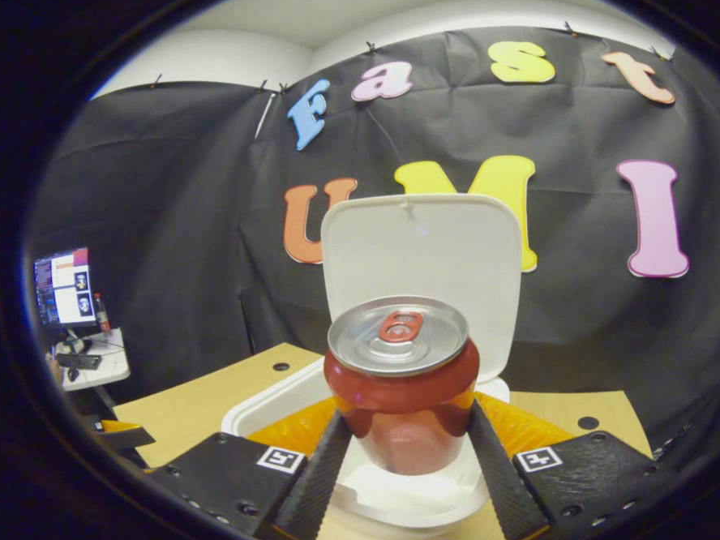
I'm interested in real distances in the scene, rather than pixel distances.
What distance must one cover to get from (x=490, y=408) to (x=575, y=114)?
2.304ft

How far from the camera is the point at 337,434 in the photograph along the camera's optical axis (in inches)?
3.75

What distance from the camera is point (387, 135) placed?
648mm

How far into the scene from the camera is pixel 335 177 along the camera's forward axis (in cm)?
75.8

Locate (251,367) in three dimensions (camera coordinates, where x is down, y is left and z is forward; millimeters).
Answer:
(347, 368, 733)

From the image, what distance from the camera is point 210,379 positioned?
641 millimetres

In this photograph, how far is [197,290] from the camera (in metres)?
0.919

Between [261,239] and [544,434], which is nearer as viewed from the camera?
[544,434]

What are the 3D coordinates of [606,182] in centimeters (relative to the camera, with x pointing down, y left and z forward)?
(-22.2, -49.5, 31.8)

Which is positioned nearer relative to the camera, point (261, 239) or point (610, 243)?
point (610, 243)

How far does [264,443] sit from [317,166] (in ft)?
2.875

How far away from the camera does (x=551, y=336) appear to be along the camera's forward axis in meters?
0.418

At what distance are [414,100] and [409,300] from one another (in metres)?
0.765

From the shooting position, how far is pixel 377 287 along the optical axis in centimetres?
25.4

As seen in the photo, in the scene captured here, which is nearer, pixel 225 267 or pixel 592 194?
pixel 592 194

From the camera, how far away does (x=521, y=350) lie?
46.0 centimetres

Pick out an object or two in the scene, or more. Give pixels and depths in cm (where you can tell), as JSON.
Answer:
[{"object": "red pop can", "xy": [400, 400], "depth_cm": 7.6}, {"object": "monitor", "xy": [62, 285]}]

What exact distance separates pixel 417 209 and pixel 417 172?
45.8cm
